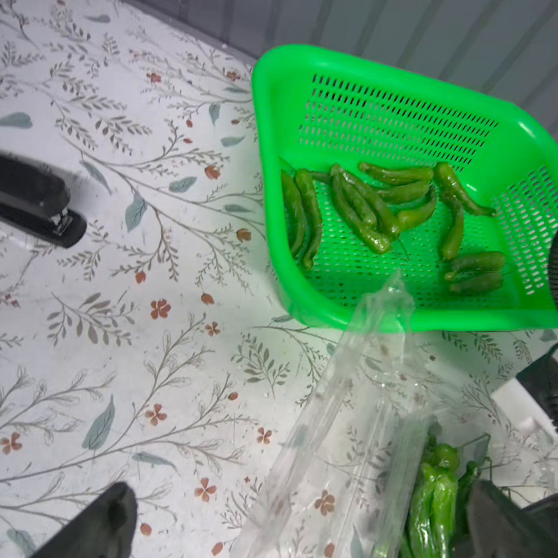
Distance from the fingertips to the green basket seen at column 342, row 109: 36.6 cm.
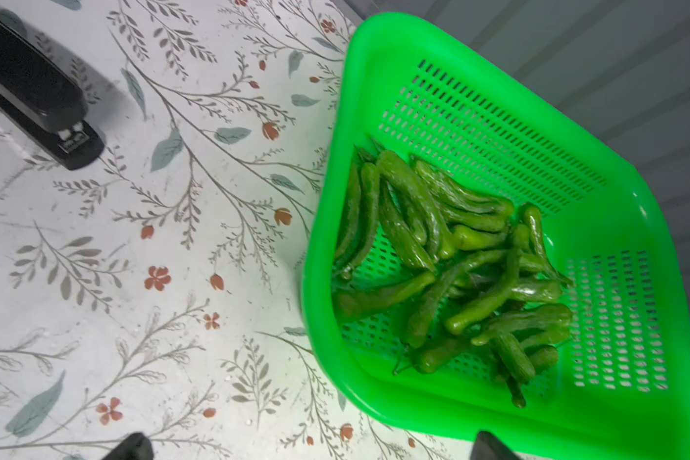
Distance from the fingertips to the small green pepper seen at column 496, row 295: 26.8 cm.
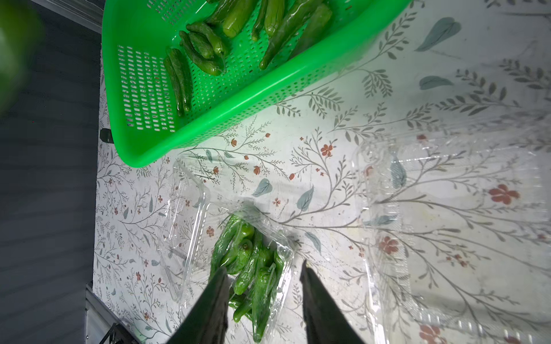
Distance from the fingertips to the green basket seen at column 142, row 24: 41.7 cm.
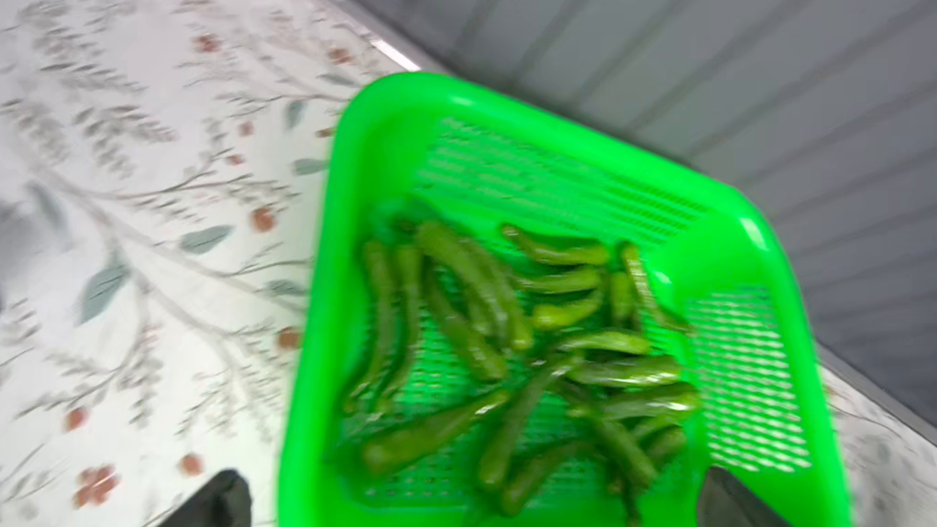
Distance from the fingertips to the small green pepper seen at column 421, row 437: 18.9 cm.
